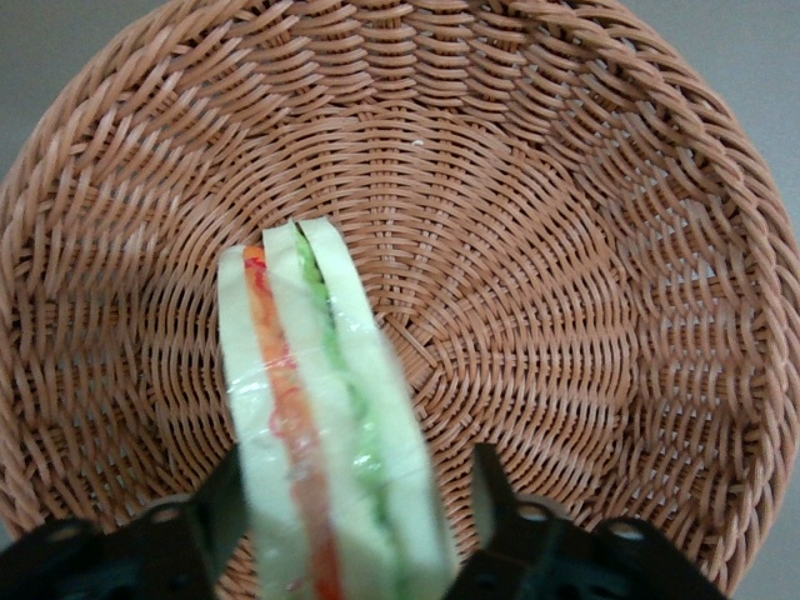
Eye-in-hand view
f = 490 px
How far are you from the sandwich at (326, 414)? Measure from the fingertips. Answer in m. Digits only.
0.037
